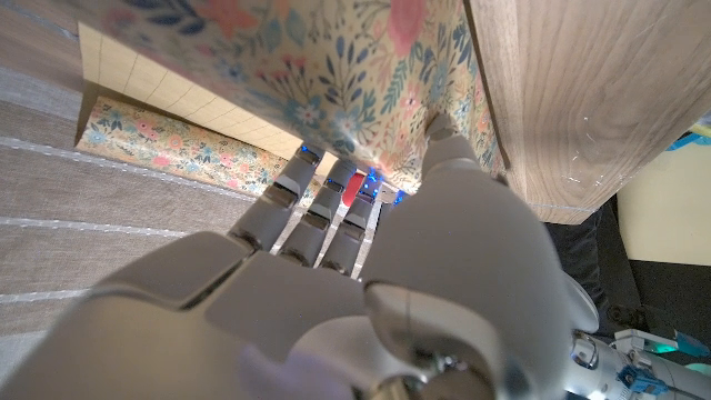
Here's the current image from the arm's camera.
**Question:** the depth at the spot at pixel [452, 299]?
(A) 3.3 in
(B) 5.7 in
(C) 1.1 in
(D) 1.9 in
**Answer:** (D)

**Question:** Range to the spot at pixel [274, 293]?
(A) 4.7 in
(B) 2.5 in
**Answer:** (B)

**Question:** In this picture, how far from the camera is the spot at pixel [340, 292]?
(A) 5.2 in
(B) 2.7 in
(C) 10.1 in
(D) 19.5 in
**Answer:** (B)

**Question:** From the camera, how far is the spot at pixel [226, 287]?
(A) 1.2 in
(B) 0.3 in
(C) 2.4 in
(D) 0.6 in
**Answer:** (C)

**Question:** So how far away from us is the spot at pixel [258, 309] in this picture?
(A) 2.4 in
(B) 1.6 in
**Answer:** (A)

